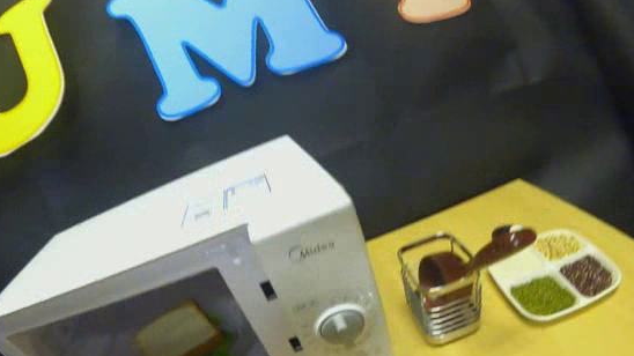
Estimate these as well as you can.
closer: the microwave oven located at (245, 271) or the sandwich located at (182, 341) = microwave oven
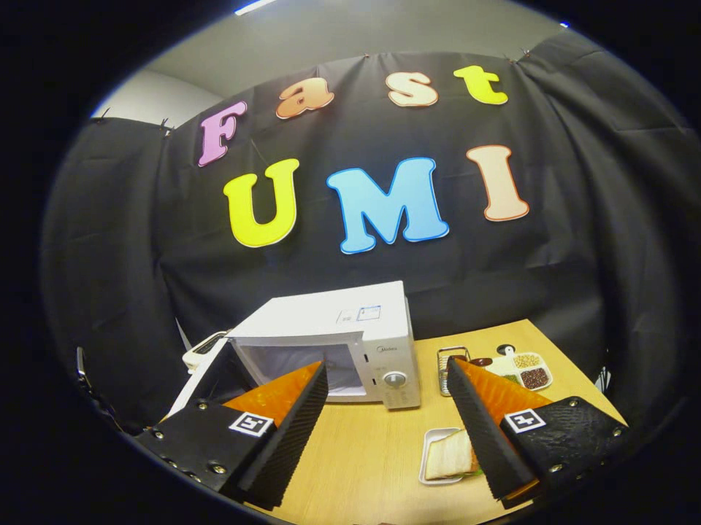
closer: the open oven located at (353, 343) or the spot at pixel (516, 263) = open oven located at (353, 343)
